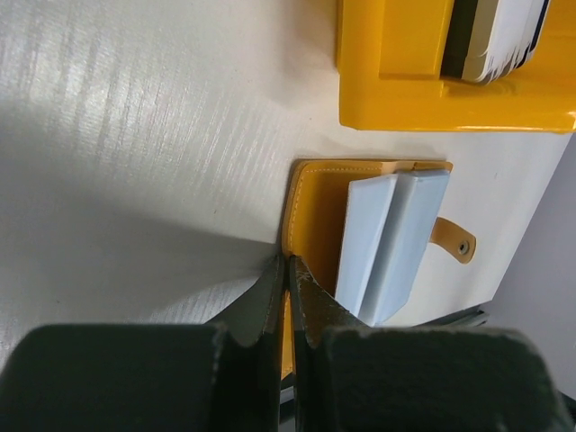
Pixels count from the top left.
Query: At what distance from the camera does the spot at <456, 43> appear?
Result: 99 mm
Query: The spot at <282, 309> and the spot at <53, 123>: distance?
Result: 68 mm
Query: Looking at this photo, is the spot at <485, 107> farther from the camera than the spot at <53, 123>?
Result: yes
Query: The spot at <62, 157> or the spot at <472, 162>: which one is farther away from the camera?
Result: the spot at <472, 162>
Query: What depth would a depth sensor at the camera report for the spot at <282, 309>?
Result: 88 mm
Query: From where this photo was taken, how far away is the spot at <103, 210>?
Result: 95 mm
